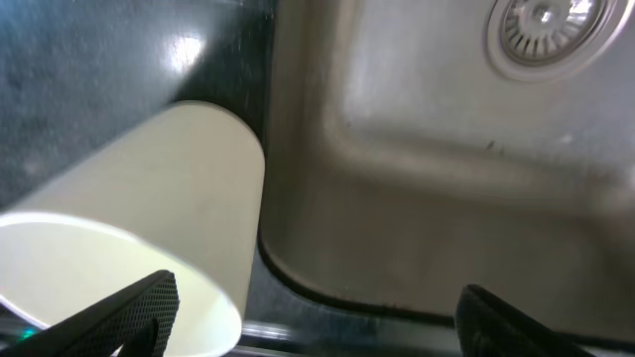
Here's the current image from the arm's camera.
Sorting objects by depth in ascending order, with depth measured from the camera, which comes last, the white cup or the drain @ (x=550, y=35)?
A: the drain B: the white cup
A: the drain
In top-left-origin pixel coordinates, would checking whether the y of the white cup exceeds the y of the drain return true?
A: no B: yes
B: yes
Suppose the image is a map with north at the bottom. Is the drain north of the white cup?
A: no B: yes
A: no
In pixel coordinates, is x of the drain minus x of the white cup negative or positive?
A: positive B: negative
A: positive
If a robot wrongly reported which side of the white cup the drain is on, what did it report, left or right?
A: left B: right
A: left
